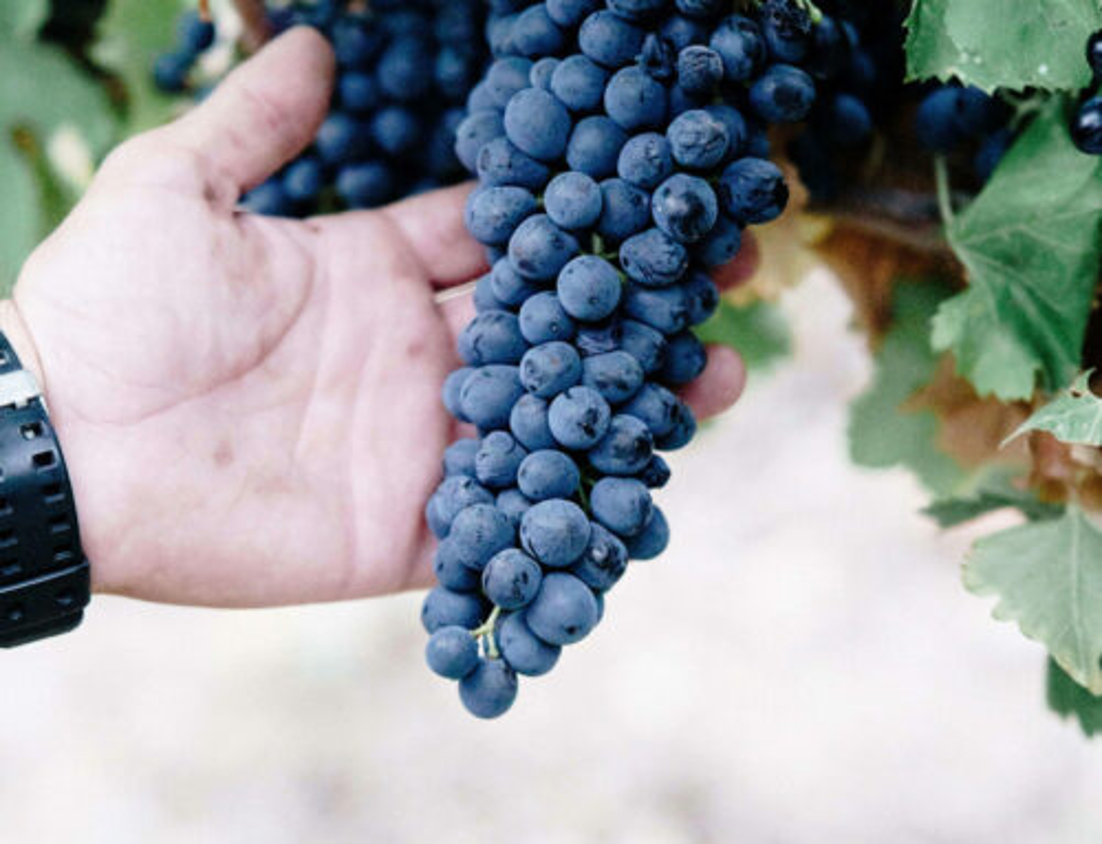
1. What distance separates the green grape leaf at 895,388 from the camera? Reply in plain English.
Looking through the camera, the green grape leaf at 895,388 is about 52.8cm away.
